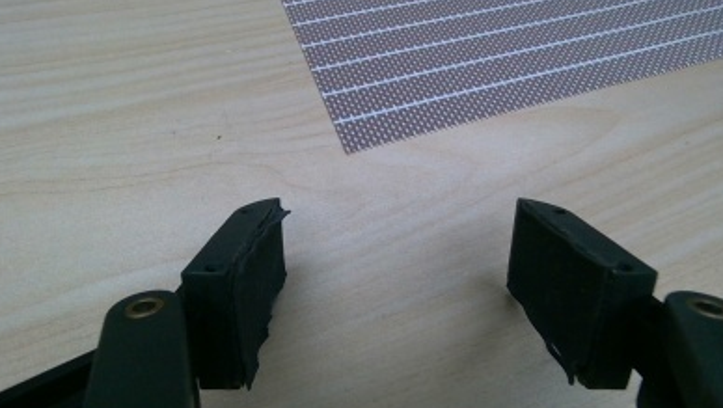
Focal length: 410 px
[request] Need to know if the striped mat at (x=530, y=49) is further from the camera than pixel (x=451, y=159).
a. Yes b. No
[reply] a
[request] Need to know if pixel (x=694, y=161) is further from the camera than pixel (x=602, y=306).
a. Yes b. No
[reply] a
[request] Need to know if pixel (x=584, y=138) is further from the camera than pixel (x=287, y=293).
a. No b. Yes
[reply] b
